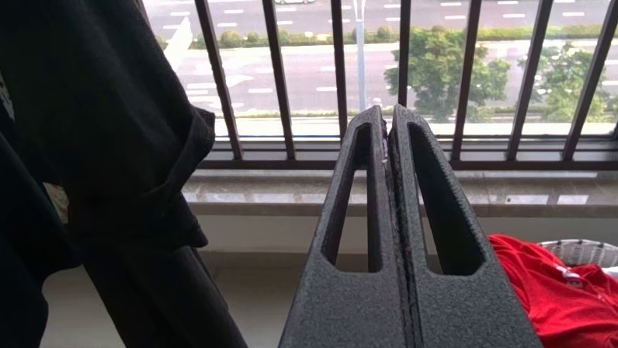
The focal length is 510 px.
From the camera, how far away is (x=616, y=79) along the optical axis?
39.96 inches

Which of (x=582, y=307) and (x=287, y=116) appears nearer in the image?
(x=582, y=307)

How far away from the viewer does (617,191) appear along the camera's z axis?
1.097 metres

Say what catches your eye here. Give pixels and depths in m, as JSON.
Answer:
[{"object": "garment", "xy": [581, 319], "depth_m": 0.772}]

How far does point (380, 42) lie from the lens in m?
0.984

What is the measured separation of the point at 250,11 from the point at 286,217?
1.622ft

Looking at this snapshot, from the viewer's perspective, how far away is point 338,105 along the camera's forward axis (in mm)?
1074

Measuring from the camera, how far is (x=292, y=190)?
1.182 meters

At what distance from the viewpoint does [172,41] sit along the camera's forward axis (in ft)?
3.387

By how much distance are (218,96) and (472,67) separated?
549 mm

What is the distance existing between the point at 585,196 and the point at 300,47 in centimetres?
71.0

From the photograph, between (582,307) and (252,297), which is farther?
(252,297)

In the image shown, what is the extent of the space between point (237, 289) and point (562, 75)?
3.030 ft

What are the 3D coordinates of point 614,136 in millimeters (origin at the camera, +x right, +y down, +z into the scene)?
(705, -86, 1117)

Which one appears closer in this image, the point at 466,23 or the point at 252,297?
the point at 466,23

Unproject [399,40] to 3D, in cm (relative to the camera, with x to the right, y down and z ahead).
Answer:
(17.5, -26.0, 95.8)

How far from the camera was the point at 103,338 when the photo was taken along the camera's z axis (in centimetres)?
128.0

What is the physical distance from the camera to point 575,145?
1.082 m
